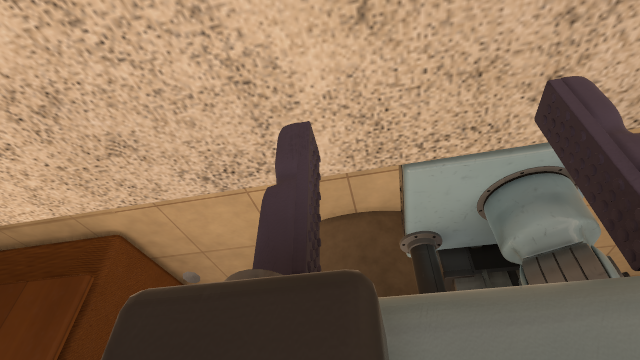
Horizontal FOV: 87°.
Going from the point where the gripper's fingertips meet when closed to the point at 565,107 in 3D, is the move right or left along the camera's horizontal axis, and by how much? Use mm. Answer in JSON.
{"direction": "right", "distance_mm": 70}

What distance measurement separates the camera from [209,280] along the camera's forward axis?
2.895m

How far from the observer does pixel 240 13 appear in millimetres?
311

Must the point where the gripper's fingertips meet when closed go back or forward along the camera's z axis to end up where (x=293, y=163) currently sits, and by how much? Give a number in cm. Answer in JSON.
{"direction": "back", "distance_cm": 1.8}

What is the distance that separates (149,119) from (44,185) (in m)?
0.237

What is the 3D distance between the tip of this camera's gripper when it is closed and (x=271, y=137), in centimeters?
31.7

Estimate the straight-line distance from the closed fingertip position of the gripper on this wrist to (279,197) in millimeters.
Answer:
34

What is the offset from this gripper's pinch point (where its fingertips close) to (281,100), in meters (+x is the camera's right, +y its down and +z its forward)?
(-0.043, -0.076, 0.266)

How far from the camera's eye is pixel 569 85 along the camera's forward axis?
9.7cm

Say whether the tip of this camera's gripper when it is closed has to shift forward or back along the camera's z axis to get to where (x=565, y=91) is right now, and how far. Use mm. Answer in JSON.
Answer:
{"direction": "back", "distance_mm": 22}

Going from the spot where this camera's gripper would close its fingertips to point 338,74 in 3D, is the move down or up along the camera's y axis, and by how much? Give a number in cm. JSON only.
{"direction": "up", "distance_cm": 9.8}

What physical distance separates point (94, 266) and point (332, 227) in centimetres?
153.8

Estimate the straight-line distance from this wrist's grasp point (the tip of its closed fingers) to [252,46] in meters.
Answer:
0.256

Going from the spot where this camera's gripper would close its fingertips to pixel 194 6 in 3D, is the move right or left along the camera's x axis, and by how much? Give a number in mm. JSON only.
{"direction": "left", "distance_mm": 113}

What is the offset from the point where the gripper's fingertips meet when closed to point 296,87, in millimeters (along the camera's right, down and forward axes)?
(-25, -87, 253)

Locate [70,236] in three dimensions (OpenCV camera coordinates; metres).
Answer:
(-1.743, 0.395, 2.343)

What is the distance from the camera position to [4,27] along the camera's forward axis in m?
0.319

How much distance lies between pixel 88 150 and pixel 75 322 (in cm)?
201.1

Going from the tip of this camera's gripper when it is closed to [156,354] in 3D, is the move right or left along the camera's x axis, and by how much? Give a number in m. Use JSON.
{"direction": "left", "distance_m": 0.016}

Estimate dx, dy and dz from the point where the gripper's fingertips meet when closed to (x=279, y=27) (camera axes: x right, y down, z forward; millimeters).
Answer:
(-38, -131, 203)
